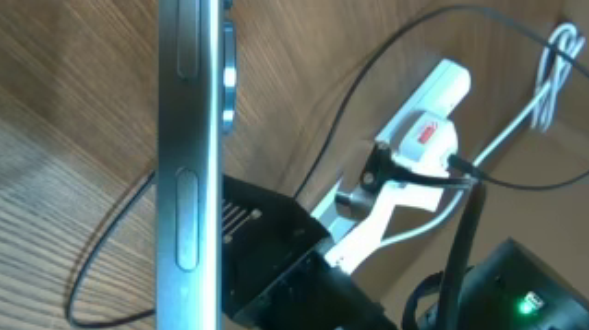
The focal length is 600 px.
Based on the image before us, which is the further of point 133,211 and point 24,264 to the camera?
point 133,211

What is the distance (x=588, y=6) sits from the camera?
74.3 centimetres

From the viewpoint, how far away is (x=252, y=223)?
0.320 meters

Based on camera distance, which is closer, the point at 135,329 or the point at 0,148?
the point at 0,148

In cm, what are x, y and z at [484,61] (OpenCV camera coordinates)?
(19.8, -10.9, 68.6)

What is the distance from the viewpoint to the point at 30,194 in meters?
0.302

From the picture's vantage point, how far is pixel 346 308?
0.988 ft

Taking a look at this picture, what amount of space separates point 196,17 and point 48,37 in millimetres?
217

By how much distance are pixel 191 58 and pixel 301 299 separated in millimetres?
244

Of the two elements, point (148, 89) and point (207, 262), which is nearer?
point (207, 262)

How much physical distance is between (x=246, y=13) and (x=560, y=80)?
638 mm

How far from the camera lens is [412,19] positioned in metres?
0.516

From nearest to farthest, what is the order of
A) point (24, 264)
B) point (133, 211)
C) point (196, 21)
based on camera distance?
point (196, 21) → point (24, 264) → point (133, 211)

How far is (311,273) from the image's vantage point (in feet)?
1.015

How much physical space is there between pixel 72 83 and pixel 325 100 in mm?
236

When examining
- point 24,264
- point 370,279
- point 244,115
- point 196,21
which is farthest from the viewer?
point 370,279

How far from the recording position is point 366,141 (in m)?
0.577

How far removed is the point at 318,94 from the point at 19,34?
0.842 ft

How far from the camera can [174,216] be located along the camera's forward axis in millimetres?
74

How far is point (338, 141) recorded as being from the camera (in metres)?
0.537

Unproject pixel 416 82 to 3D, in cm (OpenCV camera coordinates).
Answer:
(11.0, -7.7, 58.9)

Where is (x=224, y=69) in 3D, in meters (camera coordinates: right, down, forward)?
(-0.009, -0.012, 0.075)

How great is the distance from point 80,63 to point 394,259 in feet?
2.116
